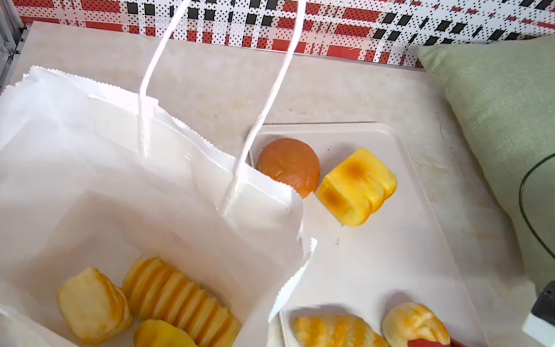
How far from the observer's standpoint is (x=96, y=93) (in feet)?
0.683

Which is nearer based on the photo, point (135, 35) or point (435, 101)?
point (135, 35)

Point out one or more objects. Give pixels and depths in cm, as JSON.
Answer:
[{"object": "white paper bag", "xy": [88, 185], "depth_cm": 30.8}, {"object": "ridged loaf", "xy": [177, 300], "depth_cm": 36.7}]

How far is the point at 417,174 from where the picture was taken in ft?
2.010

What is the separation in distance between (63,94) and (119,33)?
0.457 metres

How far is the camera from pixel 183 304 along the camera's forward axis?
1.208ft

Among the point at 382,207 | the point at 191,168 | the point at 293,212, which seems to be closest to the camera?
the point at 293,212

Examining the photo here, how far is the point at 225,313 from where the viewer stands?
15.14 inches

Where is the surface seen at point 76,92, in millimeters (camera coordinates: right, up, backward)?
(-133, 50, -208)

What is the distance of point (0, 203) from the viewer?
0.222 metres

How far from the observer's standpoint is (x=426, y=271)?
52.9cm

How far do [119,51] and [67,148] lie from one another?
0.380 m

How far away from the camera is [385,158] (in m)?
0.618

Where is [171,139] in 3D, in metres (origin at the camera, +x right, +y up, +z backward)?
(-0.074, 0.022, -0.228)

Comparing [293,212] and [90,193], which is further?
[90,193]

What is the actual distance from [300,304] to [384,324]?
105 mm

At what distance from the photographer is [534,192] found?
53.7cm

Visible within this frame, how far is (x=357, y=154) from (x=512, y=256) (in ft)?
0.906
